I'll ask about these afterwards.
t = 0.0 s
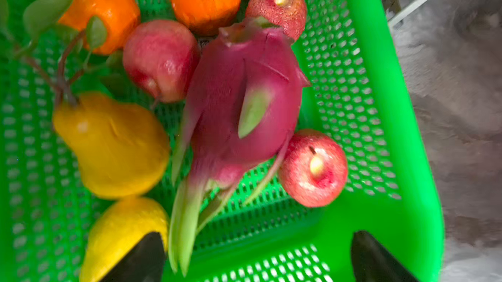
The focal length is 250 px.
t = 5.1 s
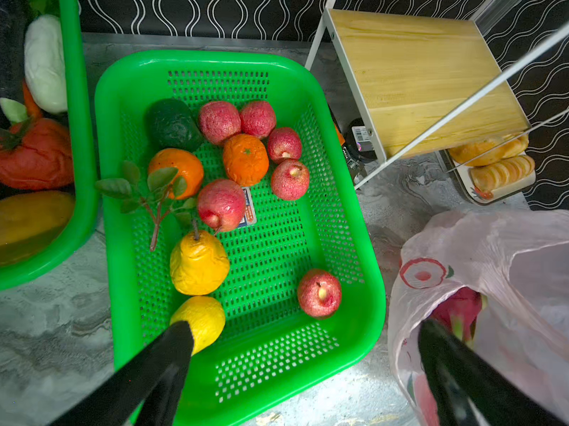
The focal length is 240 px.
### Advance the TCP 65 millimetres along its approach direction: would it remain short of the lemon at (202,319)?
yes

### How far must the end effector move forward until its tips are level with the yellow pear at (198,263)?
approximately 138 millimetres

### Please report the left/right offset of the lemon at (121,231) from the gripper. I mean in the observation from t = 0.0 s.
left by 94 millimetres

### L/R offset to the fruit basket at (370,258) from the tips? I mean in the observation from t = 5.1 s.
right by 81 millimetres

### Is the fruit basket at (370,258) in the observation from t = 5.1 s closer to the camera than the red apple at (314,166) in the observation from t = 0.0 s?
no

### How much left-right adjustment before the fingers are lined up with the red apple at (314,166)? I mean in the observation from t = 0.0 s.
right by 45 millimetres

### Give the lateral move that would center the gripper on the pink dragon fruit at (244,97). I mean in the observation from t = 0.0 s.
left by 8 millimetres

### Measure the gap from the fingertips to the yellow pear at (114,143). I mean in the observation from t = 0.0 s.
approximately 118 millimetres

